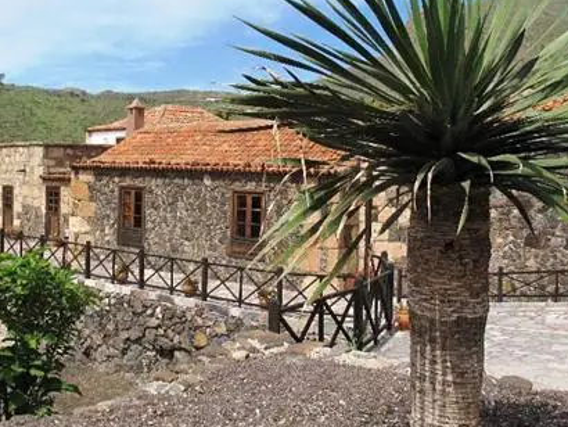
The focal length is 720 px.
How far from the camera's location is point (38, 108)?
67736 mm

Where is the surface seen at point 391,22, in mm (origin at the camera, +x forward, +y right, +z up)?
(4318, 645, 1146)

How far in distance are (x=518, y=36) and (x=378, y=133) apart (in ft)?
3.17

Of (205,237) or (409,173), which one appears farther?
(205,237)

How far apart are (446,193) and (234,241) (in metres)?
12.3

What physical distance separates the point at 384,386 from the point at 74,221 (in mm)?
14571

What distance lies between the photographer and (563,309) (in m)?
13.2

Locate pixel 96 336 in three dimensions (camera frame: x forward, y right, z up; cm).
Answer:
(1511, -396, -258)

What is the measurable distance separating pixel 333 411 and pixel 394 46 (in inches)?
141

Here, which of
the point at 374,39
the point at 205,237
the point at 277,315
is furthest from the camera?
the point at 205,237

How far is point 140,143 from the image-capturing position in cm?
1995

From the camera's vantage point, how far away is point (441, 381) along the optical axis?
15.1 ft

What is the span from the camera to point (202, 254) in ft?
56.6

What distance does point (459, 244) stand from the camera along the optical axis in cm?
457

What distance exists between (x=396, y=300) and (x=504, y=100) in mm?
10032

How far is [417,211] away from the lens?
471 cm

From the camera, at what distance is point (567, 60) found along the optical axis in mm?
4498

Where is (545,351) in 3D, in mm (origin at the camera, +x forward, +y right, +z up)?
(10330, 3630, -1913)

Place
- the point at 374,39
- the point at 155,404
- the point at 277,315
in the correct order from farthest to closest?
the point at 277,315 → the point at 155,404 → the point at 374,39

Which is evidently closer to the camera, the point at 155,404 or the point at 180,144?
the point at 155,404

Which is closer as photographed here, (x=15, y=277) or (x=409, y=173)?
(x=409, y=173)

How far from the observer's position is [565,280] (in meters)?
14.5

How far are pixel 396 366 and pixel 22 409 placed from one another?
4260 mm
